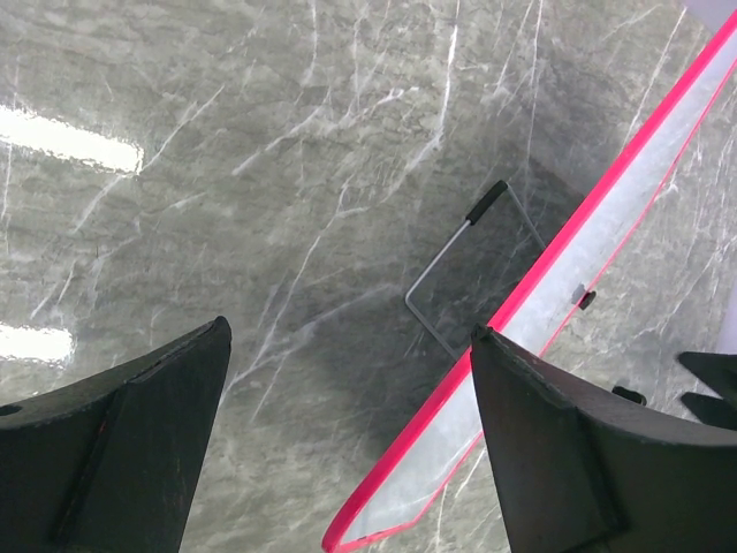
Find the depth of pixel [288, 364]. I need it in inches. Just the number. Answer: 13.9
Which of the two, pixel [92, 362] or pixel [419, 48], is further from the camera? Answer: pixel [419, 48]
Pixel [219, 385] or pixel [547, 198]: which one is farther away from the camera? Answer: pixel [547, 198]
